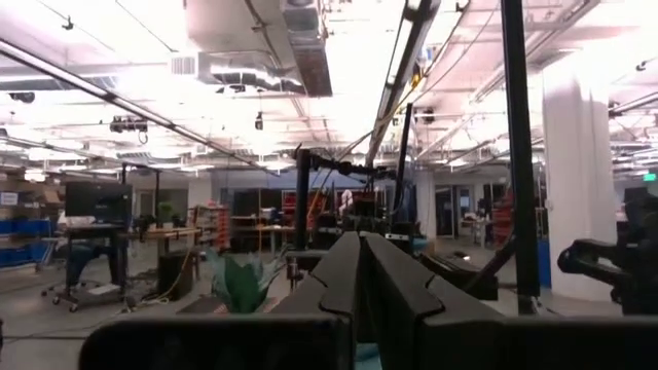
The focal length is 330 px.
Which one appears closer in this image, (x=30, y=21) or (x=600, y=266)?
(x=600, y=266)

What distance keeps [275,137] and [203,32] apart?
1966 millimetres

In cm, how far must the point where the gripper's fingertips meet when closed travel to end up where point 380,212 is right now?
50.4

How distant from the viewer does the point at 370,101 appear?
4.293 metres

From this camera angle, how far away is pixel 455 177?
431.6 cm

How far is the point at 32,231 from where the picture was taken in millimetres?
3802

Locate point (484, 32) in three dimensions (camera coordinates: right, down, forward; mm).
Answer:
(1386, -1420, 3000)

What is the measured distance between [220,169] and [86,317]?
2476mm

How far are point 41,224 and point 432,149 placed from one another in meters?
4.840

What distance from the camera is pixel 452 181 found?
4.311 metres

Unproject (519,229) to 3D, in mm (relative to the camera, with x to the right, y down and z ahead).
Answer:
(413, 90, 729)

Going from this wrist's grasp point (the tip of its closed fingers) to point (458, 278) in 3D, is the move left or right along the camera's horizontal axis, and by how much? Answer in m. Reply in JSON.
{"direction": "right", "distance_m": 0.367}

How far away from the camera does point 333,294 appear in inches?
2.56

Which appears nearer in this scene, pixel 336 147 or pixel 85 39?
pixel 85 39

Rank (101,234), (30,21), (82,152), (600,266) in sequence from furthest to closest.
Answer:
(82,152)
(101,234)
(30,21)
(600,266)

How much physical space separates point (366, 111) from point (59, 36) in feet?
10.772

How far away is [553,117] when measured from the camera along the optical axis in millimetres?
3361

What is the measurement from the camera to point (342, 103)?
13.964 ft

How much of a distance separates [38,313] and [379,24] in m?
3.919

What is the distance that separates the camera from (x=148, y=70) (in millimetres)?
3454

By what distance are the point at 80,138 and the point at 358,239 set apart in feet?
18.706

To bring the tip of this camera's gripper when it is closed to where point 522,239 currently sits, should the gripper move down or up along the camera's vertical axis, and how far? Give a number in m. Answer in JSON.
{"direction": "down", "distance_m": 0.094}

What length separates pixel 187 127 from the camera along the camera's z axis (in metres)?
4.586

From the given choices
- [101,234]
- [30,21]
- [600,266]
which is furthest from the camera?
[101,234]

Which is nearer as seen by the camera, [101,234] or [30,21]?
[30,21]

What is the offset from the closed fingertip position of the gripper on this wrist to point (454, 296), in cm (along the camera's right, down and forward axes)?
(1.4, 0.2, -4.5)

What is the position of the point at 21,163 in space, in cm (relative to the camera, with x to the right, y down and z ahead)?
(-426.8, -33.9, 451.9)
